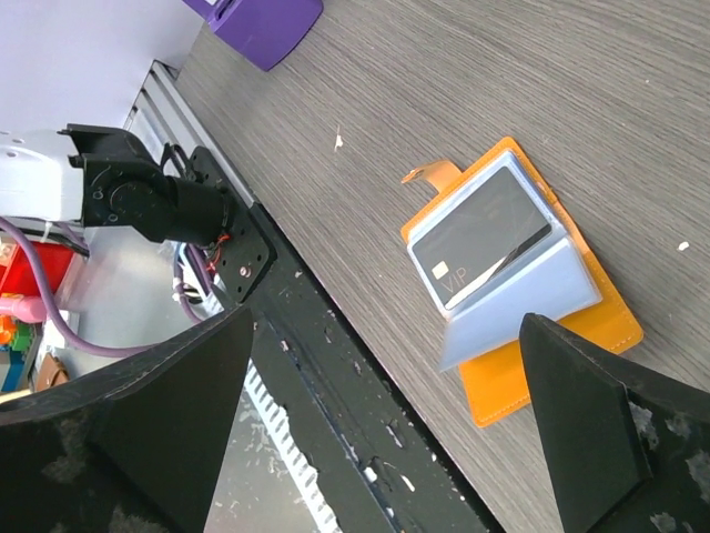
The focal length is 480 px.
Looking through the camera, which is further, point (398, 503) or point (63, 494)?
point (398, 503)

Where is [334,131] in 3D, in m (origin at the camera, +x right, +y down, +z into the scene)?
(-0.017, -0.119, 0.425)

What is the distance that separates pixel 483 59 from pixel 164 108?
1.533ft

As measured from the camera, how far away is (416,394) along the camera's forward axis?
0.337 meters

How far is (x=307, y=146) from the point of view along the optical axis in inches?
17.55

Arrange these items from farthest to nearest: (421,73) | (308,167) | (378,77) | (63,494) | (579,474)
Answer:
(308,167), (378,77), (421,73), (579,474), (63,494)

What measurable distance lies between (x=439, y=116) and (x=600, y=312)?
0.615ft

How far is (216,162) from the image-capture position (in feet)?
1.787

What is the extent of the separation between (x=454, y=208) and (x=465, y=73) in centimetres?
10.3

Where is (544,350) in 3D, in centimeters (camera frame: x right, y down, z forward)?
(5.0, 2.2, 12.3)

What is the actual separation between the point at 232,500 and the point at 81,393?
42.4 cm

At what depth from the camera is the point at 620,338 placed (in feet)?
0.737

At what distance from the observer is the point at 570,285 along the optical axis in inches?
9.59

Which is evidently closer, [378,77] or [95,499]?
[95,499]

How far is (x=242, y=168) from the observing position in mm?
514

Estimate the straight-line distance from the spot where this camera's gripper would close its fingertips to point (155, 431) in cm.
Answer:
7.3

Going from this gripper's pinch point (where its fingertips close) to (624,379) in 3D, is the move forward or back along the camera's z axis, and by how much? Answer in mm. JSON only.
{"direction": "back", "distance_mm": 63}

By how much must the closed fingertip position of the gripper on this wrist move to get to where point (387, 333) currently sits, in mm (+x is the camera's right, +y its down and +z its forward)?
(17, 33, 210)

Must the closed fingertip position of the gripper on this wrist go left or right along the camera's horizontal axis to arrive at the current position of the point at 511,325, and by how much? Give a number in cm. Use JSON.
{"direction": "right", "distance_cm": 7.8}

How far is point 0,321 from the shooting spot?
0.856m

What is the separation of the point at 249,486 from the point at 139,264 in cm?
33.9

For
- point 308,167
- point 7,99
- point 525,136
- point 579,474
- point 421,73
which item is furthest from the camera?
point 7,99

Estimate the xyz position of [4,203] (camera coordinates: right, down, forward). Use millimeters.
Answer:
(-260, -47, 375)

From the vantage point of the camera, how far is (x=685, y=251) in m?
0.235

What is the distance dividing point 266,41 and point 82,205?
225 millimetres

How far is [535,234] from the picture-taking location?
0.276 metres

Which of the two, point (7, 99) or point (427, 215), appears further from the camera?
point (7, 99)
